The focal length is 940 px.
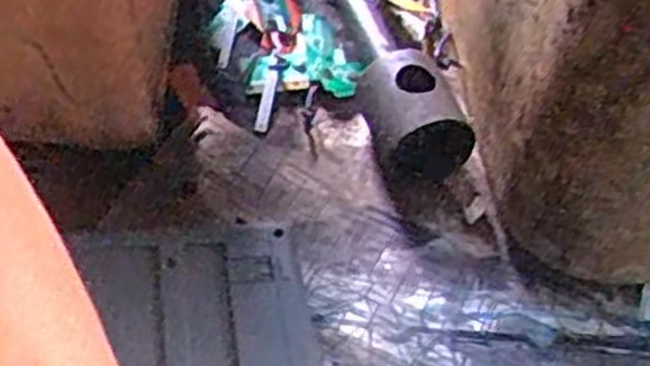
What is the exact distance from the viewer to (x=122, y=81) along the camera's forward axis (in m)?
0.549

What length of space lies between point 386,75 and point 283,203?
0.103 metres

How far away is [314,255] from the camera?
0.552 metres

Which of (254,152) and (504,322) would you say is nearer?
(504,322)

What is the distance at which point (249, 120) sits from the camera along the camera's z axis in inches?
24.88

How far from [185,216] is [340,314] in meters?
0.109

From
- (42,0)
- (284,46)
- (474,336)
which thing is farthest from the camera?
(284,46)

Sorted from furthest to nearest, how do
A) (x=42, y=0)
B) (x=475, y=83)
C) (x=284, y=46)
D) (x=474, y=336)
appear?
(x=284, y=46), (x=475, y=83), (x=474, y=336), (x=42, y=0)

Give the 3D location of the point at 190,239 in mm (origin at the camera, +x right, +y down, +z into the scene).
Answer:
(-77, 33, 537)

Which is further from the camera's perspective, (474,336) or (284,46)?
(284,46)

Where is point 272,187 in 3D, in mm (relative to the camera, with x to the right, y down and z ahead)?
(-33, 3, 584)

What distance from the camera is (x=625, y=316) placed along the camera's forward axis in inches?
21.00

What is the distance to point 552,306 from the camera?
53.7 cm

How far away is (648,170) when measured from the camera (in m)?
0.463

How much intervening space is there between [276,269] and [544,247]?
0.497 feet

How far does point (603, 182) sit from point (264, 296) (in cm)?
19.0

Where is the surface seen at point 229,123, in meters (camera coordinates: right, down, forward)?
(-0.063, -0.039, 0.619)

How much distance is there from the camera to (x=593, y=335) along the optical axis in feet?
1.728

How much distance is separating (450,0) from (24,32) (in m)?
0.293

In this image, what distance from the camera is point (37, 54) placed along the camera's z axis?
1.650 feet

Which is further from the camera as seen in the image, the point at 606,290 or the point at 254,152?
the point at 254,152

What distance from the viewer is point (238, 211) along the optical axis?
1.847 feet

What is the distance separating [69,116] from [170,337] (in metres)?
0.148
